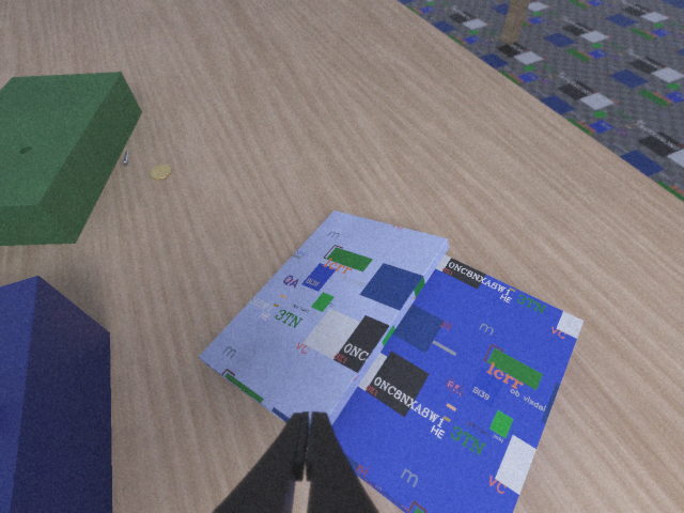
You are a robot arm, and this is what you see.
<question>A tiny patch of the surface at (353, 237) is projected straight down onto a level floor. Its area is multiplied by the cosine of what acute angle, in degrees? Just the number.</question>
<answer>16</answer>
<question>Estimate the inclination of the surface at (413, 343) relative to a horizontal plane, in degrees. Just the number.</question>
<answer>0</answer>
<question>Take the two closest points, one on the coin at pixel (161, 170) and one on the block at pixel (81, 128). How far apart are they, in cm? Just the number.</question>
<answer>3.8</answer>
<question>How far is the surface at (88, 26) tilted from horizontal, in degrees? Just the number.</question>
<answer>0</answer>
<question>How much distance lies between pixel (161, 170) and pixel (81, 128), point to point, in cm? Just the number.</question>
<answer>6.6</answer>
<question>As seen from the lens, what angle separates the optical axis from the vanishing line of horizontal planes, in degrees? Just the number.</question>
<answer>54</answer>
